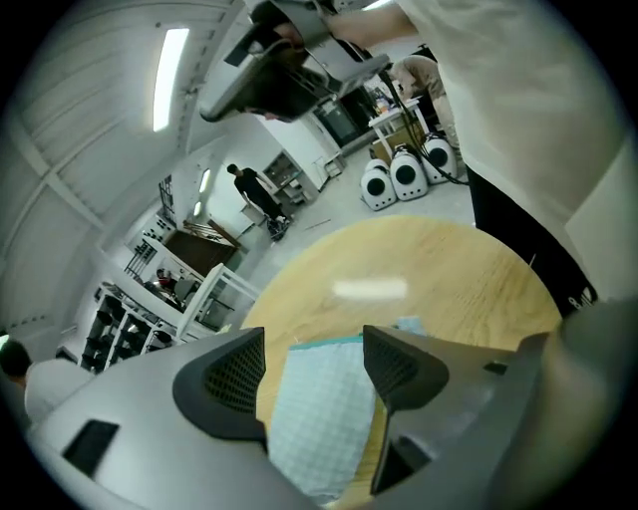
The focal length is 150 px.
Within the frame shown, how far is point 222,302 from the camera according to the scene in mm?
2645

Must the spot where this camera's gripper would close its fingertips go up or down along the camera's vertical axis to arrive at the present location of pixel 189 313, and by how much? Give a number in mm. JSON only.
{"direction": "down", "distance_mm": 507}

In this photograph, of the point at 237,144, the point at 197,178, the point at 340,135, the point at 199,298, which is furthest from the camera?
the point at 340,135

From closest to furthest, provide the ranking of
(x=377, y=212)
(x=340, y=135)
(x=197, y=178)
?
(x=377, y=212), (x=197, y=178), (x=340, y=135)

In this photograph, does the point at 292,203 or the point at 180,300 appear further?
the point at 292,203

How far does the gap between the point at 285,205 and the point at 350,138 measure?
3338mm

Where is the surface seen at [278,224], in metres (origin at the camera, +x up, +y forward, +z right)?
(0.688, 3.280, -0.878)

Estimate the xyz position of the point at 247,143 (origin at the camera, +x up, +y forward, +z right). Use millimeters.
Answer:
(2664, 2918, -1670)

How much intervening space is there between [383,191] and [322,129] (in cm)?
431.2

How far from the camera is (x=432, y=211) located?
1.032 meters

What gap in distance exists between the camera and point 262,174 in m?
3.482

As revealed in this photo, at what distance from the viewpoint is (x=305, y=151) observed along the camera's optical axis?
3.224 m

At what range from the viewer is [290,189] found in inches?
135.71

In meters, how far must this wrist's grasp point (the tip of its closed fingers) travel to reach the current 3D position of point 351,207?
2.123

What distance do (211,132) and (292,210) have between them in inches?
109.14

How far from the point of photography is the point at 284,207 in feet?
12.723

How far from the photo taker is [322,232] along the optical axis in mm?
2127

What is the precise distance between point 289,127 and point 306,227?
106.23 inches

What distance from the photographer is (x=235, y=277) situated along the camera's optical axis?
144.0cm

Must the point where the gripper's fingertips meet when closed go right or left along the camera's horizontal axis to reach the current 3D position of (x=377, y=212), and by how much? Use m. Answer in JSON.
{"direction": "right", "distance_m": 0.640}

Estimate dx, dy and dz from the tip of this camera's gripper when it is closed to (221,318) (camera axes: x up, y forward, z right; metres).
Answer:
(-1.163, 2.372, -1.849)

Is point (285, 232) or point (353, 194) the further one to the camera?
point (285, 232)

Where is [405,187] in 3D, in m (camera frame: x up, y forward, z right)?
(0.614, 1.187, 0.794)

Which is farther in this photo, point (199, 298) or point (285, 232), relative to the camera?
point (285, 232)

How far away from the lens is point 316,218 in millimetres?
2577

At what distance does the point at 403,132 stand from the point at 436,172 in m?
0.736

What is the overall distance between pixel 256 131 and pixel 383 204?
3.231 m
